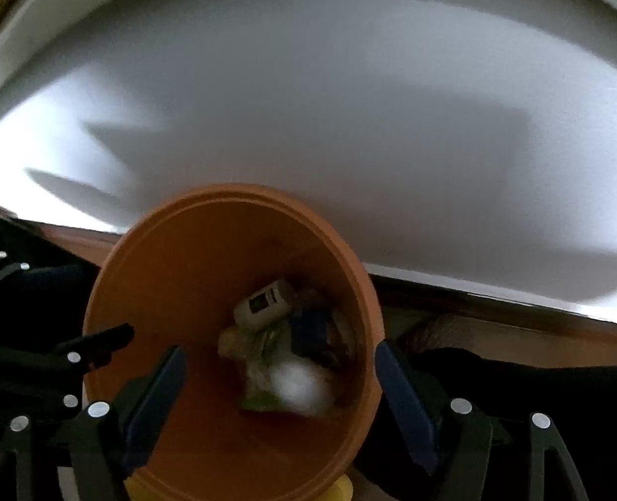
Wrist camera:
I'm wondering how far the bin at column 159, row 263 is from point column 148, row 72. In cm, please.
16.4

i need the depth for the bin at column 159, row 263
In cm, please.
23.5

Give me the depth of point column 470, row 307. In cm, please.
34.1

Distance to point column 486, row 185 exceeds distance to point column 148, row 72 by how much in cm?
3.3

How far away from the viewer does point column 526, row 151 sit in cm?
11.0

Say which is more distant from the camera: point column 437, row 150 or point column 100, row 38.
point column 437, row 150

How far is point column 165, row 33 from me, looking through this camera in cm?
9.0

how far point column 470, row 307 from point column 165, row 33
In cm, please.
39.5

